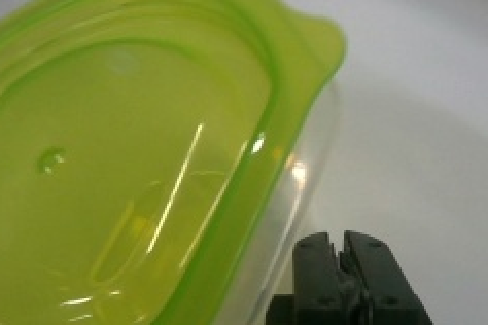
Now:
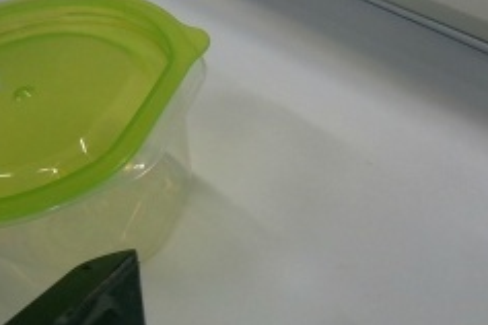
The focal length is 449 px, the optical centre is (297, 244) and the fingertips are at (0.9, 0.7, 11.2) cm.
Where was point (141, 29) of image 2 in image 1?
[221, 19]
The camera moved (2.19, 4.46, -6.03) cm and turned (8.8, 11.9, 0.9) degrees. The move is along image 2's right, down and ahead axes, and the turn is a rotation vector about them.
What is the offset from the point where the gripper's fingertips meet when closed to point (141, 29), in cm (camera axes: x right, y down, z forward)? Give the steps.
Match in image 1: (221, 19)
Lens distortion: small
With the camera's turn undone = (221, 19) rotated by (-8.8, -11.9, -0.9) degrees = (125, 92)
Parallax in y = 92 - 29 = 63 px
Pixels from centre = 92 - 244 = -152 px
Depth = (focal length · move down - pixels from centre · move ahead) / parallax = (449 · 4.46 - (-152) · (-6.03)) / 63 = (2002.54 - 916.56) / 63 = 1085.98 / 63 = 17.2 cm
Right of the camera = (x - centre x) · depth / focal length = (141 - 297) · 17.2 / 449 = -6.0 cm
Down from the camera = (y - centre y) · depth / focal length = (29 - 244) · 17.2 / 449 = -8.2 cm
From the fingertips = (right, down, depth) - fingertips = (-6.0, -8.2, 17.2) - (0.9, 0.7, 11.2) = (-6.9, -8.9, 6.0) cm
Between the fingers? no
